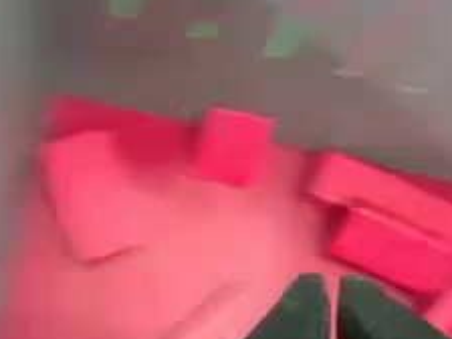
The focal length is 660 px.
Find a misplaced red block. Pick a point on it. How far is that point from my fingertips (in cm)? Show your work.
Where the fingertips would meet: at (332, 303), depth ~ 11.0 cm
Misplaced red block: at (384, 247), depth ~ 34.9 cm
Ahead = object depth - fingertip depth = 34.9 - 11.0 = 23.9 cm
Right of the fingertips ~ 5.0 cm
Down from the fingertips ~ 1.2 cm
Total distance = sqrt(ahead**2 + right**2 + down**2) = sqrt(23.9**2 + 5.0**2 + 1.2**2) = 24.4 cm
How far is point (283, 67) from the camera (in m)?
0.29
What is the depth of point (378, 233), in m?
0.35
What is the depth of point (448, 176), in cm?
38.1
